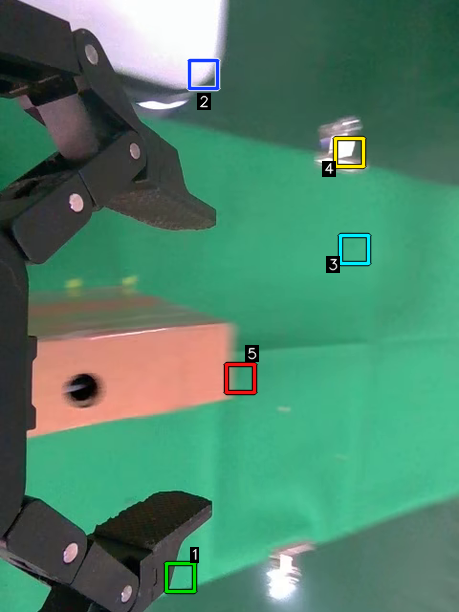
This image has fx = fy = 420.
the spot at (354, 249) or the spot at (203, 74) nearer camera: the spot at (203, 74)
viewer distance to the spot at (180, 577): 51 cm
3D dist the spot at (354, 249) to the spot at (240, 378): 26 cm
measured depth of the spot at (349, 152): 63 cm
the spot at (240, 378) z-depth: 55 cm
